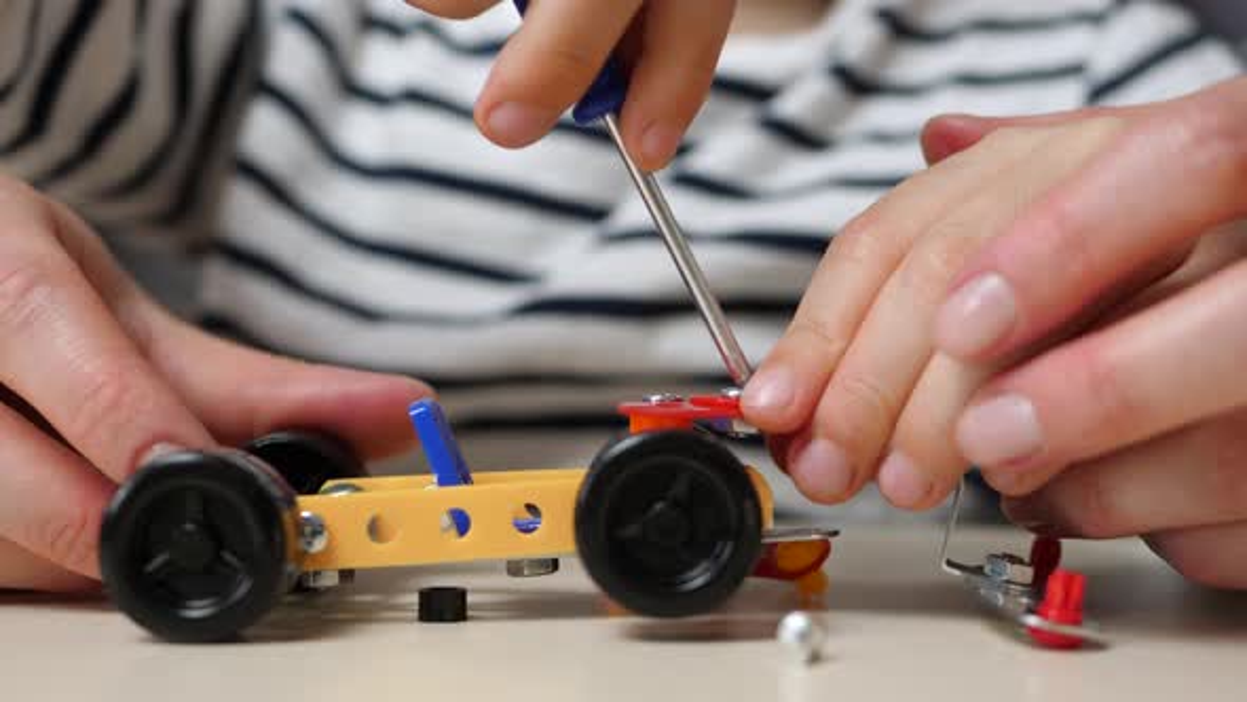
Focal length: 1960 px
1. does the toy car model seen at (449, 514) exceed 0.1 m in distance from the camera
Yep.
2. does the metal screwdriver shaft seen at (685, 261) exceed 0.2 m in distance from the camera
Yep.
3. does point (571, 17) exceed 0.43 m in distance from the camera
Nope.
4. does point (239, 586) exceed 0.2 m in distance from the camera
Yep.
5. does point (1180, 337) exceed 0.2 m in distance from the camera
Yep.
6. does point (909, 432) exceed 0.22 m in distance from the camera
Yep.
